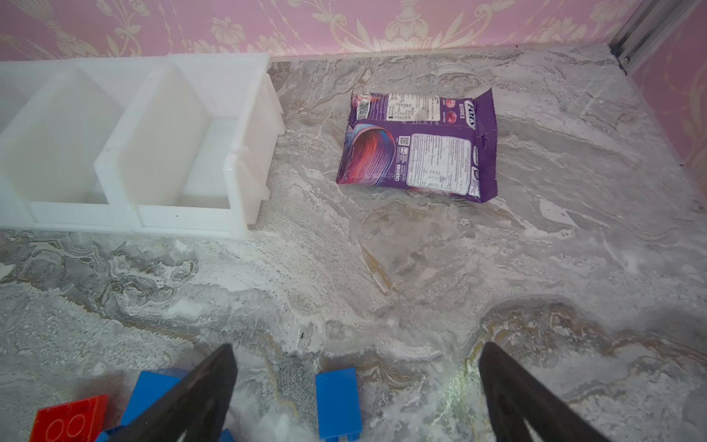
Which way the red lego near [67, 422] moves to reach the purple snack packet, left or right in the image: right.
The side of the image the blue lego near [337, 390] must move toward to reach the red lego near [67, 422] is the left.
The blue lego near [337, 390] is the target; the vertical direction the purple snack packet needs to travel in the image is down.
The way the red lego near [67, 422] must go, vertically in the frame, to land at the purple snack packet is up.
